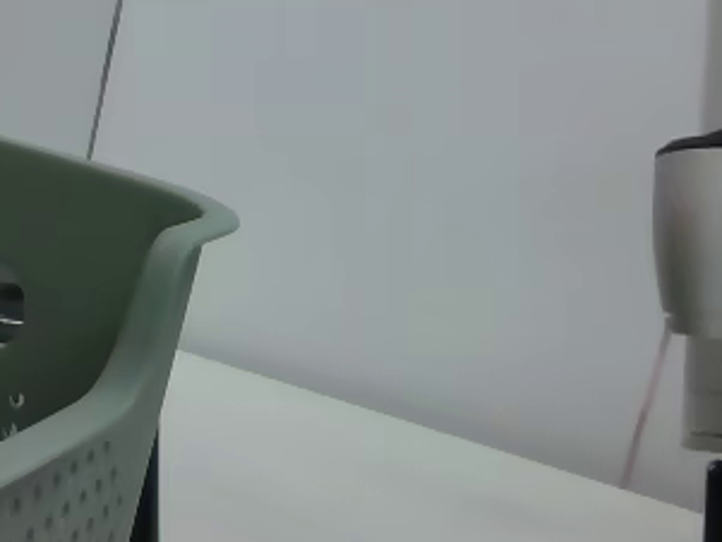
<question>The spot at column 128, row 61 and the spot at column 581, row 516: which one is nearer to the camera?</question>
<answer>The spot at column 581, row 516</answer>
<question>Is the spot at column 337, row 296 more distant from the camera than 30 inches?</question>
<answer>Yep</answer>
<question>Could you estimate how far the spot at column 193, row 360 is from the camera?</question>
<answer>36.6 inches</answer>
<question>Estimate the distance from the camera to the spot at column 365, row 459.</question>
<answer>32.4 inches</answer>
